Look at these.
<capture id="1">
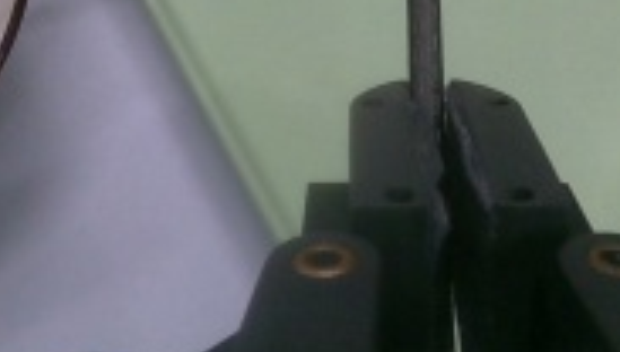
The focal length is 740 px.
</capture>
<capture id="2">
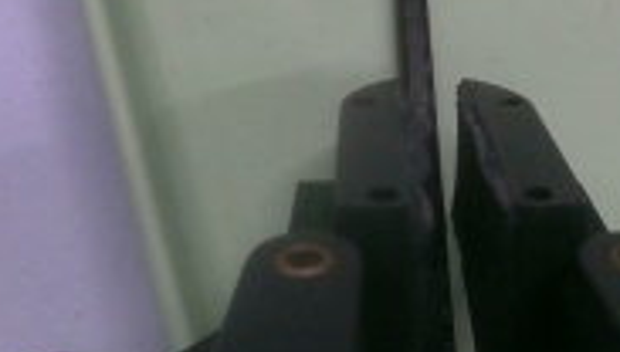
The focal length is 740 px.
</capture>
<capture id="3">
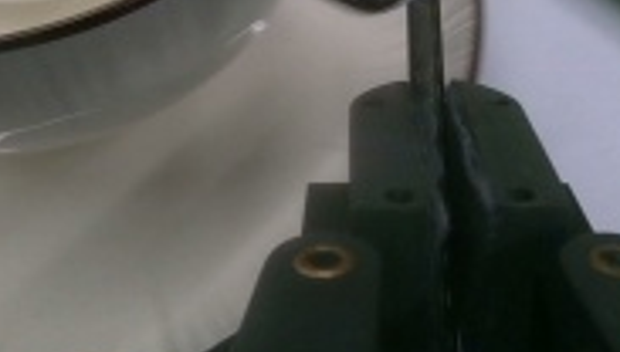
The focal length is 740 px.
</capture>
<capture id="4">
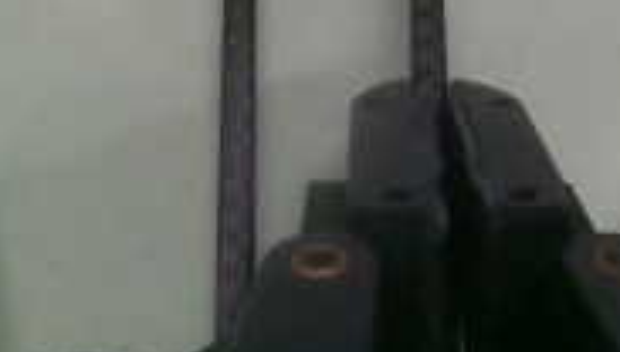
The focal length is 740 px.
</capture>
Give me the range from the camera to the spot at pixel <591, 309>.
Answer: 2.6 in
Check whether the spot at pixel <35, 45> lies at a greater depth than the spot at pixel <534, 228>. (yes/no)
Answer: yes
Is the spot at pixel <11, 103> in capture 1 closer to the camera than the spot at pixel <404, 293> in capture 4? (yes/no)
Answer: no
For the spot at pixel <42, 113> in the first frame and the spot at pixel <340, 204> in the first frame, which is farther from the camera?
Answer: the spot at pixel <42, 113> in the first frame
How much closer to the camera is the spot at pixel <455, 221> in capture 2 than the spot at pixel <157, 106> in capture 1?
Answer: 4.0 in
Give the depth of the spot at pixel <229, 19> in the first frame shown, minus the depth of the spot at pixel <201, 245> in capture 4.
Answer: 3.7 in
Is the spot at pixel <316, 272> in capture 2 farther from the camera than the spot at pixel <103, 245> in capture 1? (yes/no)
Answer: no
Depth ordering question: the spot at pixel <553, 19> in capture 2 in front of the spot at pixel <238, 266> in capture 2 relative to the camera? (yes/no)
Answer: no
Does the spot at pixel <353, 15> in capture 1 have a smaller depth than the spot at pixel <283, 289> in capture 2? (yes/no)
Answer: no
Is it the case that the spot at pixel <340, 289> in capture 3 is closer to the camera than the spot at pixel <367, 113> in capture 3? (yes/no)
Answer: yes
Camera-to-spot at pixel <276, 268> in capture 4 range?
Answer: 2.8 in
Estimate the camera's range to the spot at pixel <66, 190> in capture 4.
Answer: 4.2 in
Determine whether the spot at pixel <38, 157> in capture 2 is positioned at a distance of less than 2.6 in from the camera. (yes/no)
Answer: no
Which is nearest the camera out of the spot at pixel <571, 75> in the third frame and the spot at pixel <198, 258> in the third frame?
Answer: the spot at pixel <198, 258> in the third frame
